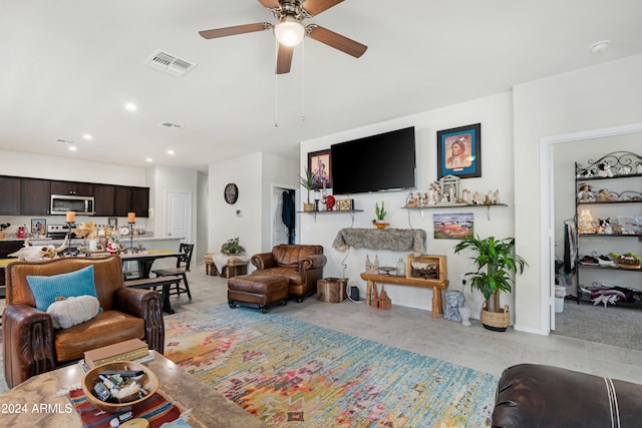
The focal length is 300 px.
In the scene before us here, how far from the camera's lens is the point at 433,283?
12.4 ft

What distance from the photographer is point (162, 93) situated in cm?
361

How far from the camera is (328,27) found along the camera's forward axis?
2.46 metres

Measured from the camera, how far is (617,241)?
4.46 metres

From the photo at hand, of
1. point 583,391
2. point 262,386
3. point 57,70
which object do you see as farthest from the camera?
point 57,70

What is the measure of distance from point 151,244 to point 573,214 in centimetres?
734

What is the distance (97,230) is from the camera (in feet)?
14.3

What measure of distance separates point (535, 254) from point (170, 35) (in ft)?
13.8

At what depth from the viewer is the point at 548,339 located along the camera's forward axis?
10.2 feet

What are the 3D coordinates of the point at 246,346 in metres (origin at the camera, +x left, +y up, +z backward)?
(0.73, -1.29, -2.89)

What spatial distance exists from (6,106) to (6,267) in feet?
10.1

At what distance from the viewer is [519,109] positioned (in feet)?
11.1

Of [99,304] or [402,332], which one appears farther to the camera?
[402,332]

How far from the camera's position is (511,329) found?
11.2 ft

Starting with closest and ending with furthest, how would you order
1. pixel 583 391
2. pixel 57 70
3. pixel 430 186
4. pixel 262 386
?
pixel 583 391 → pixel 262 386 → pixel 57 70 → pixel 430 186

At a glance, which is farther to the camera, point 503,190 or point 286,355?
point 503,190

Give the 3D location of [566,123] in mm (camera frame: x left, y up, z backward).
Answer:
(-2590, 953, -3129)

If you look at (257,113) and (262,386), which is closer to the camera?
(262,386)

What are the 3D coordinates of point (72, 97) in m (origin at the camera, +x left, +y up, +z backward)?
(3.09, 1.45, -3.69)

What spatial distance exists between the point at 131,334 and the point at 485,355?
9.86 feet

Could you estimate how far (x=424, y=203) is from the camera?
4.16 metres

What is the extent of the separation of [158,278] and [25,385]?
2.64 metres

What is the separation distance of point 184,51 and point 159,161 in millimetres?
5678
